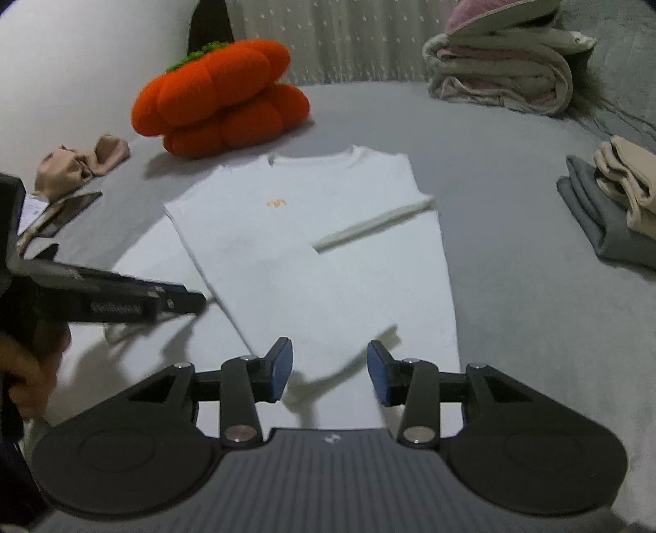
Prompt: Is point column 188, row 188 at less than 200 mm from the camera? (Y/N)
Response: N

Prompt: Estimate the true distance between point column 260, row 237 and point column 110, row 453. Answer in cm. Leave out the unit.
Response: 26.8

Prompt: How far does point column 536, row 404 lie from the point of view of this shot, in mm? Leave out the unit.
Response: 58

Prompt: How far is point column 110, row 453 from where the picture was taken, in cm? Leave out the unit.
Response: 4.0

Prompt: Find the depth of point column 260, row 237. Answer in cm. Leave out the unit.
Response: 29.7

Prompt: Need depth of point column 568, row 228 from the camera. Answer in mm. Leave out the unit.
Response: 267

